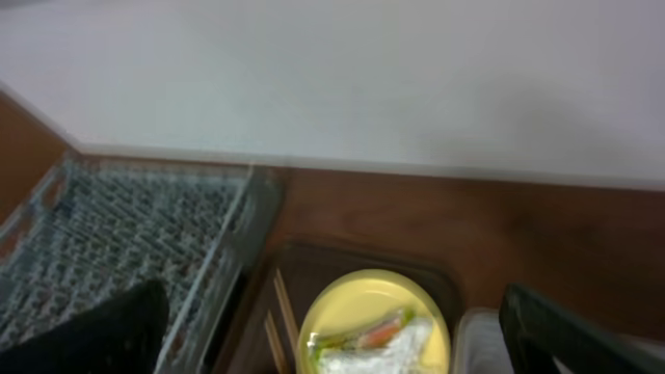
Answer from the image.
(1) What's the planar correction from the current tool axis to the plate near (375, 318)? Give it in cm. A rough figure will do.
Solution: 6 centimeters right, 28 centimeters down.
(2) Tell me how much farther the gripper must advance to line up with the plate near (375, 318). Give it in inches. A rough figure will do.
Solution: Roughly 10 inches.
